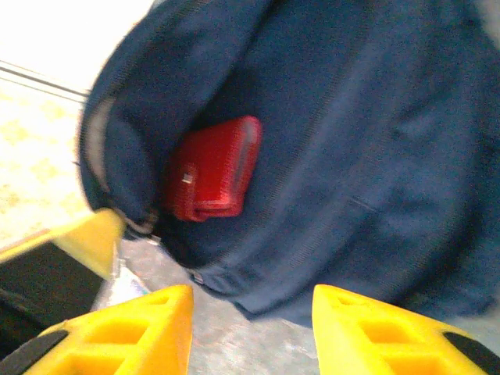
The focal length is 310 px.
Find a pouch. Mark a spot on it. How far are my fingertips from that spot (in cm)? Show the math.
Where the fingertips would meet: pixel (254, 299), depth ≈ 9.3 cm
Pouch: pixel (212, 168), depth ≈ 24.2 cm
Ahead = object depth − fingertip depth = 24.2 − 9.3 = 14.9 cm
Right of the fingertips ≈ -3.2 cm
Down from the fingertips ≈ -4.8 cm
Total distance = √(ahead² + right² + down²) = √(14.9² + (-3.2)² + (-4.8)²) = 16.0 cm
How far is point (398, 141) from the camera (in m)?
0.172
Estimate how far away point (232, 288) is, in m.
0.233
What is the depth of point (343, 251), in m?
0.195
